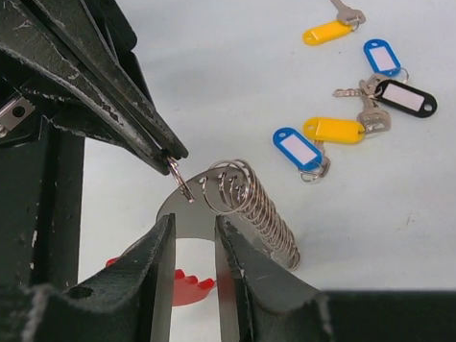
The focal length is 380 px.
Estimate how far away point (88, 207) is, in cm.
33.3
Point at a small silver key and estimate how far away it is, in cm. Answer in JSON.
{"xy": [348, 14], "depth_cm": 36.2}
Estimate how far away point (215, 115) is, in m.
0.347
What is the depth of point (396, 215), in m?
0.269
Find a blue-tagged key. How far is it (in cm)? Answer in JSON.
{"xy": [381, 58], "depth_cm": 33.0}
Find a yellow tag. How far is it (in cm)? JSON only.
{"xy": [332, 30], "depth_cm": 35.8}
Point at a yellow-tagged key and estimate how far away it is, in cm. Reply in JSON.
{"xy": [324, 130], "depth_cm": 30.9}
